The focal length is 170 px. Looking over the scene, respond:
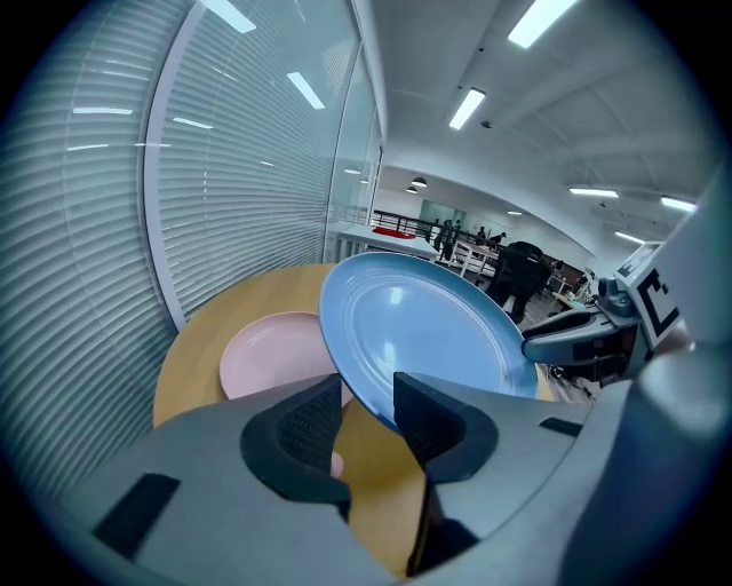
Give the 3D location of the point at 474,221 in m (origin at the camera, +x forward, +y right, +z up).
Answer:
(4.829, 3.474, 2.239)

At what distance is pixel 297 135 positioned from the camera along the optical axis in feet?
1.920

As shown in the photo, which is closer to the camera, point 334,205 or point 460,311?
point 460,311

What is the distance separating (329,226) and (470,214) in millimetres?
5312

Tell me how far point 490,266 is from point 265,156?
18.231 ft

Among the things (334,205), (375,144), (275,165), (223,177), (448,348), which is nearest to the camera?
(448,348)

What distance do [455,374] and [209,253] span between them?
2.015ft

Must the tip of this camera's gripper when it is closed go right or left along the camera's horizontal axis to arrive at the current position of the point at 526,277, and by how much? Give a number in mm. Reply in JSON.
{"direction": "right", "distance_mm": 1360}

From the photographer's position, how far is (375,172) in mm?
3099

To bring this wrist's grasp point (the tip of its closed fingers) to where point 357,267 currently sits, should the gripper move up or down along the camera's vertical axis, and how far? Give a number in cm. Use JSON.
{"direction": "up", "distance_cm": 7.7}

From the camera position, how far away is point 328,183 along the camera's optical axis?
3.541ft

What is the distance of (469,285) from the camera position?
0.201m

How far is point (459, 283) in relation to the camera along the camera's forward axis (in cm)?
20.6

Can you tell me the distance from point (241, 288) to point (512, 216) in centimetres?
692.9

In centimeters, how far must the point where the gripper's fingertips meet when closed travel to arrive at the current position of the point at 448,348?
9.4

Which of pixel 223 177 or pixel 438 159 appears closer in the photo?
pixel 223 177

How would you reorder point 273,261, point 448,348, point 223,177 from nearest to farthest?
point 448,348 < point 223,177 < point 273,261

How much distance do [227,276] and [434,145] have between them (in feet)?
16.340

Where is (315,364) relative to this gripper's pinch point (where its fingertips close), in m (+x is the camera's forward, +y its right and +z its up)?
(0.208, -0.108, -0.092)

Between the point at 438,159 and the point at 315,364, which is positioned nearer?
the point at 315,364

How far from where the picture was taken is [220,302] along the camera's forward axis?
420 millimetres

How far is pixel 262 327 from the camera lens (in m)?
0.342

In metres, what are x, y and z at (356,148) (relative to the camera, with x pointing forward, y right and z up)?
(1.393, -0.096, 1.381)

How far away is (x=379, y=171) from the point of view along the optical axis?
3555mm

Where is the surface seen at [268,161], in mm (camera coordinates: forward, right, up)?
(496, -358, 473)

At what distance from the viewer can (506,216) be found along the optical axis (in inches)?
175.60

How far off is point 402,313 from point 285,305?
405 millimetres
